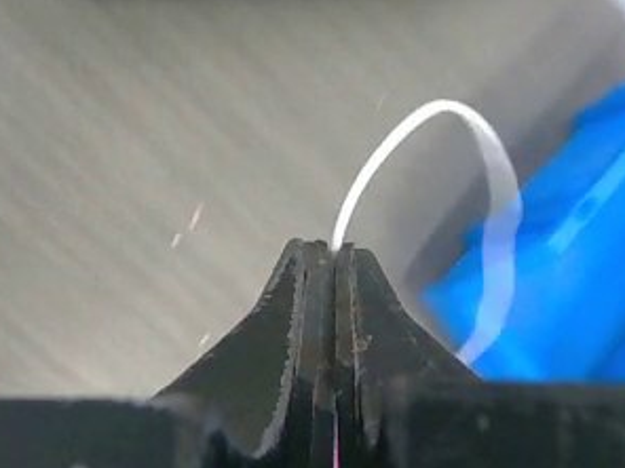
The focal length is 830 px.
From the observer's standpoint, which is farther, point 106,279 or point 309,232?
point 309,232

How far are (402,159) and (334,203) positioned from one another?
58mm

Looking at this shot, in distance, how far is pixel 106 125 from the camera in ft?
1.458

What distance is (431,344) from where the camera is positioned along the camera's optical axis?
98 mm

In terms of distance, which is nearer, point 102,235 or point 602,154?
point 102,235

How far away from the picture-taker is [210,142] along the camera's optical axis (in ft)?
1.533

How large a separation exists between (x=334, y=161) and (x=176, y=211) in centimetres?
10.3

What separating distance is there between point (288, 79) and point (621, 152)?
0.646 ft

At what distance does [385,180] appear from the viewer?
1.682 feet

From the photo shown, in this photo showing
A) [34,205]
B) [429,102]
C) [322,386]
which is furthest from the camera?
[429,102]

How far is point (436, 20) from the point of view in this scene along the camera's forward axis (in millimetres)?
546

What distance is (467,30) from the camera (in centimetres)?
55.6

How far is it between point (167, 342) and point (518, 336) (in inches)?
8.96

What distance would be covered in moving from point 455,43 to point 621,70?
155 millimetres

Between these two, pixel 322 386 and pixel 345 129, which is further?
pixel 345 129

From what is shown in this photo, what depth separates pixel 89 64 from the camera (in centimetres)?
44.5

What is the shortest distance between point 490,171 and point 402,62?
94mm

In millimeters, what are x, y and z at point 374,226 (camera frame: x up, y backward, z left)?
(5, -504, -38)

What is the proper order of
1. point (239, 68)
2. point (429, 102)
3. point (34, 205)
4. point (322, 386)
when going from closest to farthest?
1. point (322, 386)
2. point (34, 205)
3. point (239, 68)
4. point (429, 102)

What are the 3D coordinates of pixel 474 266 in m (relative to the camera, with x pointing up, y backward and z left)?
(-0.018, -0.476, -0.093)

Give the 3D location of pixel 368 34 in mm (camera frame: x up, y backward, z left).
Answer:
(128, -522, -36)

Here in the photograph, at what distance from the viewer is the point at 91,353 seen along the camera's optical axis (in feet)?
1.399

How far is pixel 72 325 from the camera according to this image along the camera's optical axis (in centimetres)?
42.5
